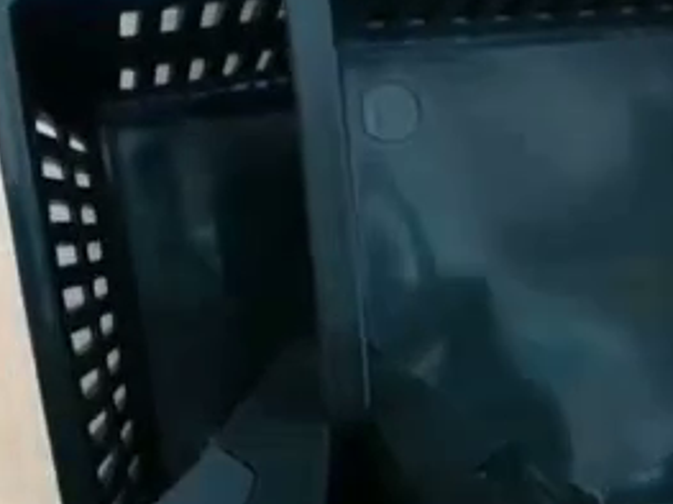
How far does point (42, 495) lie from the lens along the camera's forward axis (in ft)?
0.99

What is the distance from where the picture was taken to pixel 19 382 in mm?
305

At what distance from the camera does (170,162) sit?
194 mm

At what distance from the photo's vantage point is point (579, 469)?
0.18m

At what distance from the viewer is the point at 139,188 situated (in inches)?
7.59

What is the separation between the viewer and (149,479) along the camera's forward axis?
18.7 centimetres
